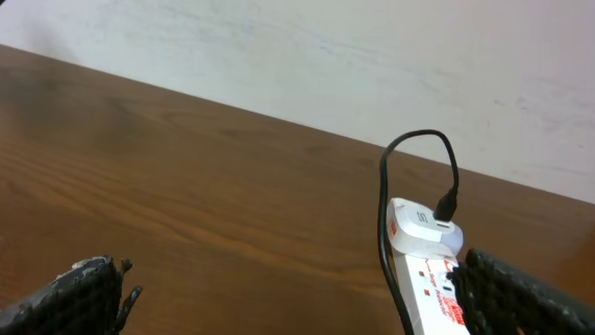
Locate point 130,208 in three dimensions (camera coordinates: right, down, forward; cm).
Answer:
(-17.2, 4.2, 34.0)

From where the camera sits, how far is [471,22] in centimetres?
51.6

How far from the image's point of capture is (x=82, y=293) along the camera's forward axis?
0.252 ft

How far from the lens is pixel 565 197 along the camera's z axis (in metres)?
0.578

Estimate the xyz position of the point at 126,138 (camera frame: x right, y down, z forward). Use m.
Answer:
(-0.232, -0.040, 0.446)

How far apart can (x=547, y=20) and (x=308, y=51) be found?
353mm

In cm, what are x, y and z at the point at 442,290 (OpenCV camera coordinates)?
(13.1, 11.1, 31.2)

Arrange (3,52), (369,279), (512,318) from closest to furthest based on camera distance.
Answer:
(512,318) < (369,279) < (3,52)

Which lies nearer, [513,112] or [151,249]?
[151,249]

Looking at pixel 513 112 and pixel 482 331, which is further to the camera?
pixel 513 112

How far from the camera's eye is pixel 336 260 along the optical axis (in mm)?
343

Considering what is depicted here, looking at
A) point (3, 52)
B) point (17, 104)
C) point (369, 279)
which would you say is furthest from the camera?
point (3, 52)

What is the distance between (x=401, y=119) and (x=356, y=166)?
15.3 centimetres

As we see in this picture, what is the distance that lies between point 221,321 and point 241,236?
9.5 cm

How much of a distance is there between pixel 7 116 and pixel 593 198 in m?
0.960

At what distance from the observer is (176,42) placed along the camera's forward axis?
0.576 m

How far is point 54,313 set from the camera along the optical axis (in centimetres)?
6.8

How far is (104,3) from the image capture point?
21.85 inches

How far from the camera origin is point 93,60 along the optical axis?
23.91 inches

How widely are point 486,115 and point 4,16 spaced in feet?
2.869

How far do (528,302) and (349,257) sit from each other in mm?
287

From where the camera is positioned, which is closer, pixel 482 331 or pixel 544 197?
pixel 482 331

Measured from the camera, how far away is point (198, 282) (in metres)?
0.284
